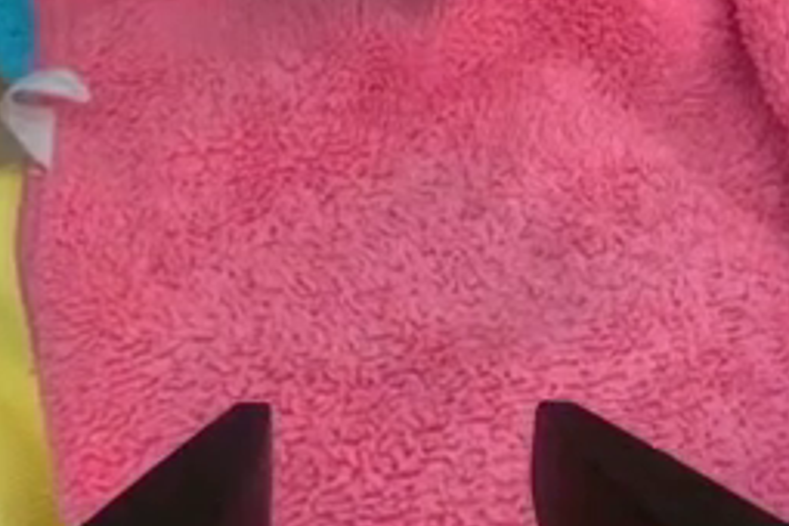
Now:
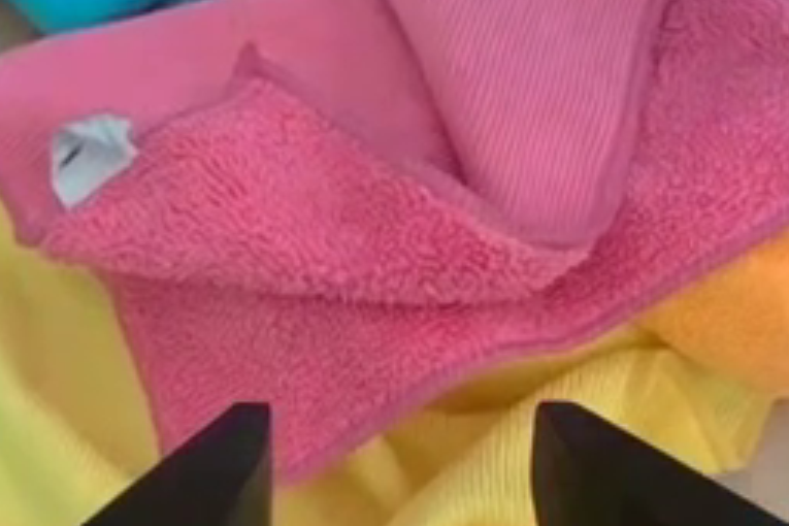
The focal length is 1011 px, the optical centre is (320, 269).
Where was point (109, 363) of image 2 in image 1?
out of view
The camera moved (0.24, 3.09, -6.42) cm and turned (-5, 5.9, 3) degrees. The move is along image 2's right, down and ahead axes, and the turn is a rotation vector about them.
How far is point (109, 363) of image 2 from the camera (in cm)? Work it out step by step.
Match in image 1: out of view, so can't triangulate
Depth by eye ≈ 28.5 cm
